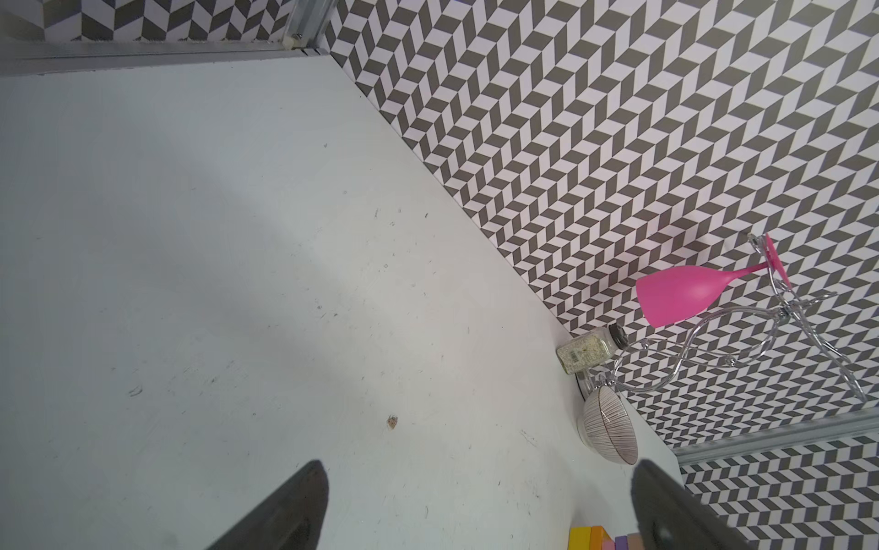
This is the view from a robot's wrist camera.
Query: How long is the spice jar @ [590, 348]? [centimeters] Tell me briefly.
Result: The physical length of the spice jar @ [590, 348] comes to roughly 12 centimeters.
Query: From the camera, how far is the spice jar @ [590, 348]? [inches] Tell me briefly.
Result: The range from the camera to the spice jar @ [590, 348] is 21 inches.
